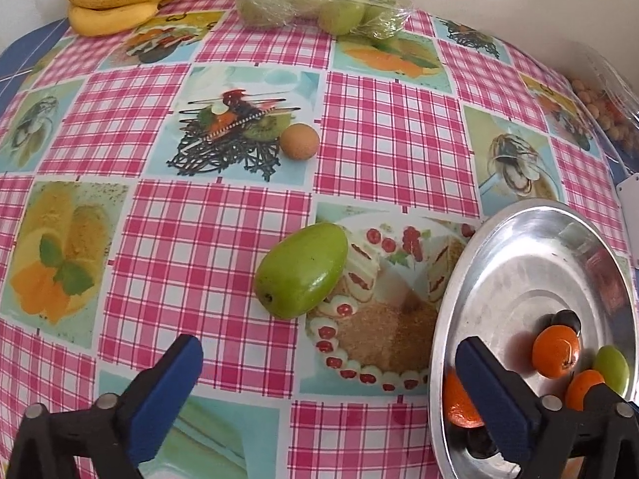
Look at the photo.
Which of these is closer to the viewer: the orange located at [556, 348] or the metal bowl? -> orange
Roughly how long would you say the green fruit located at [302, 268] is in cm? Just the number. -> 5.6
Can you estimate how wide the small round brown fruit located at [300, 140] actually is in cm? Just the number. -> 2.6
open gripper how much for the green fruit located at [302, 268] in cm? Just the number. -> 3.5
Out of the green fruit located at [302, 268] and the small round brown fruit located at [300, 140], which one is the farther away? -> small round brown fruit
